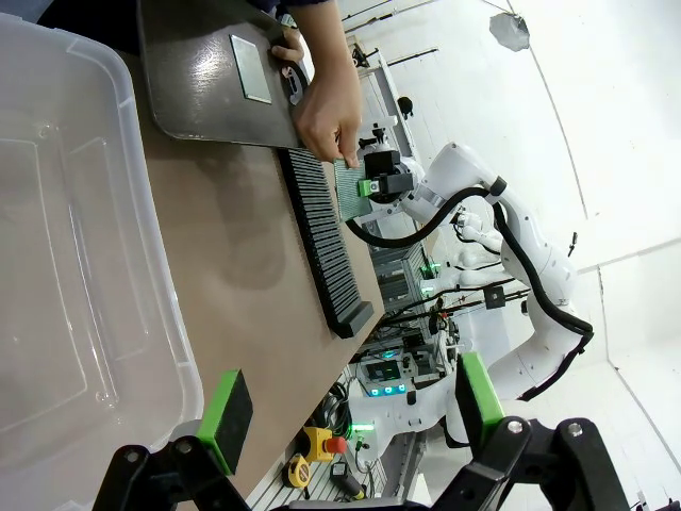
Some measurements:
The 3D distance between the surface at (660,346) and the tray at pixel (201,97) comes to 5.38 m.
The nearer to the camera, of the tray at pixel (201,97) and the surface at (648,409), is the tray at pixel (201,97).
Between the surface at (628,290) and the surface at (403,277), the distance is 3.17 m.
The surface at (403,277) appears at a camera distance of 2.80 m.
